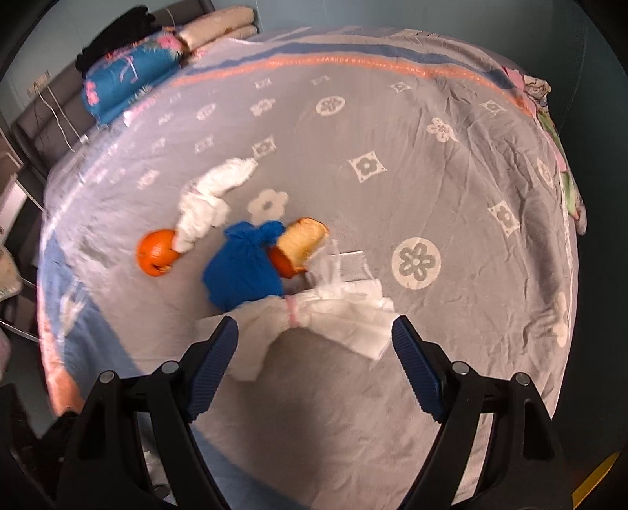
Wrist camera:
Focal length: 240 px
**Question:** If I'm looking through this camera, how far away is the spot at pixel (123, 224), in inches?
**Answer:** 11.8

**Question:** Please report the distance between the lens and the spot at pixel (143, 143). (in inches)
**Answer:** 16.7

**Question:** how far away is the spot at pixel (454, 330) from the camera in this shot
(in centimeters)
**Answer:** 15.8

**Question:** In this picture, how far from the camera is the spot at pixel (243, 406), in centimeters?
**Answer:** 15.6

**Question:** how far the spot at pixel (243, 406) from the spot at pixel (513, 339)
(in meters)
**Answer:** 0.224

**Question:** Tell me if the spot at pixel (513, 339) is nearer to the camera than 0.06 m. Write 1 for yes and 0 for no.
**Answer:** 0

